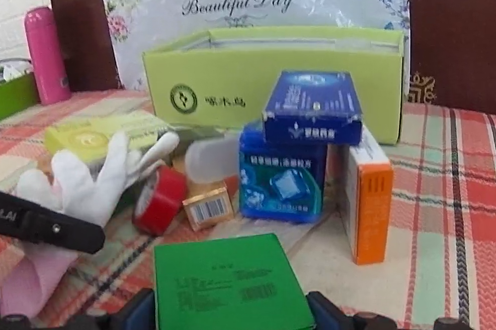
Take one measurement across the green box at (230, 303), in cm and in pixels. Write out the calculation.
Physical size ~ 5.3 cm
Endpoints: (154, 311), (305, 296)
Apparent size = sqrt((305 - 154)**2 + (311 - 296)**2) = 152 px
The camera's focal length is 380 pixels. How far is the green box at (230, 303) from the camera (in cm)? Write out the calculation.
Distance from the camera = focal length * physical size / apparent size = 380 * 5.3 / 152 = 13.2 cm
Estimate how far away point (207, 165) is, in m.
0.241
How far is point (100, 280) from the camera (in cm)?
22.4
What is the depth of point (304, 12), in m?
0.443
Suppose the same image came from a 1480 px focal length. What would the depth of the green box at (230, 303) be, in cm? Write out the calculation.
Distance from the camera = focal length * physical size / apparent size = 1480 * 5.3 / 152 = 51.6 cm
